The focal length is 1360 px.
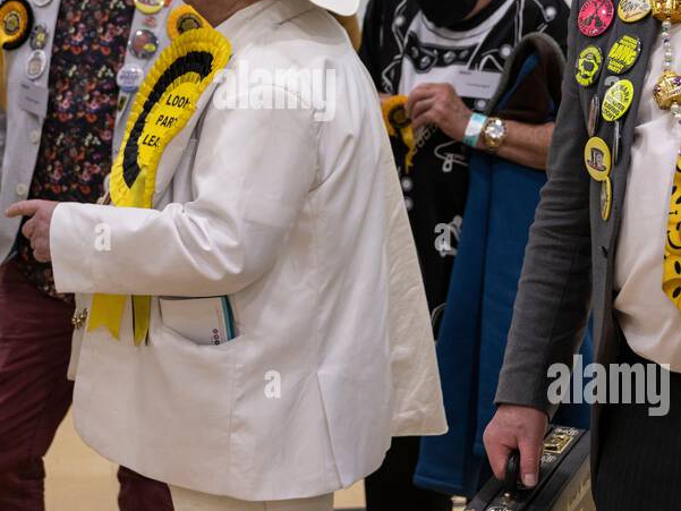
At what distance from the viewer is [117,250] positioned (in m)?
2.12

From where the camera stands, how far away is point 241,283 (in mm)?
2140

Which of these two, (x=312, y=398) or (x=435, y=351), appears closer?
(x=312, y=398)

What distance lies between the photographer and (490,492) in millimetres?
2184

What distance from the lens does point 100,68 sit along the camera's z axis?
3.08 meters

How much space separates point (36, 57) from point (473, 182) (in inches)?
41.2

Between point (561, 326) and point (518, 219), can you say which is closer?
point (561, 326)

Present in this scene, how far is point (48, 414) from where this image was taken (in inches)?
123

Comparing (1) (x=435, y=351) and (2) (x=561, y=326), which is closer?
(2) (x=561, y=326)

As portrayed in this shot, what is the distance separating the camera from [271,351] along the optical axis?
2.18 m

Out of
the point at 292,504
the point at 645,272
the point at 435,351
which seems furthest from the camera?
the point at 435,351

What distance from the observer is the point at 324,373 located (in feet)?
7.27

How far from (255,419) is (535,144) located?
99cm

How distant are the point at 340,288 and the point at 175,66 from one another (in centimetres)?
47

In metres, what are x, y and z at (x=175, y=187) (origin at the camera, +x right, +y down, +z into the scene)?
(-0.27, -0.11, 2.24)

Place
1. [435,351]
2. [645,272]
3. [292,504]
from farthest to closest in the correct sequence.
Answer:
[435,351] → [292,504] → [645,272]

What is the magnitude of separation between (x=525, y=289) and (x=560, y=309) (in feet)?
0.22

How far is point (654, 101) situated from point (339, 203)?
0.54m

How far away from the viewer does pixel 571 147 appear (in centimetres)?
213

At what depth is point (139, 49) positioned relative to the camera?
3.06 metres

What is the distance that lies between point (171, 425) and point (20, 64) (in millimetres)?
1257

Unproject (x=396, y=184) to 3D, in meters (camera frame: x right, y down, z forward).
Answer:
(0.10, -0.13, 2.41)

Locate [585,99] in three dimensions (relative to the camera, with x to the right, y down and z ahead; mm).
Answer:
(372, -238, 2076)
